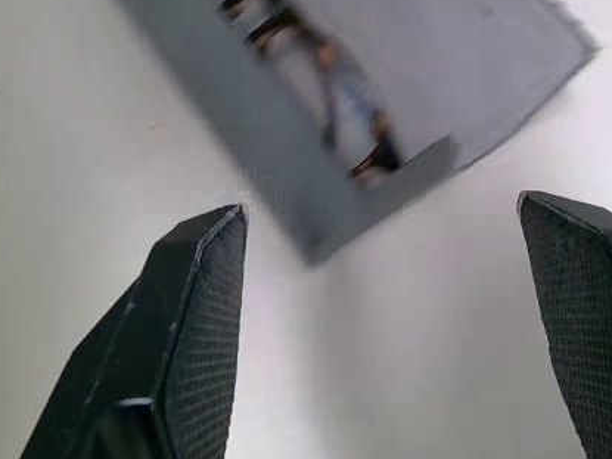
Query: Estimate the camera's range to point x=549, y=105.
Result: The distance between the camera and point x=549, y=105 comes out to 21.0 centimetres.
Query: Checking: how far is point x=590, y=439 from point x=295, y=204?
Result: The distance of point x=590, y=439 from point x=295, y=204 is about 11.0 centimetres.
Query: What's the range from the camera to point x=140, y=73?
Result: Point x=140, y=73 sits 19.1 centimetres from the camera.
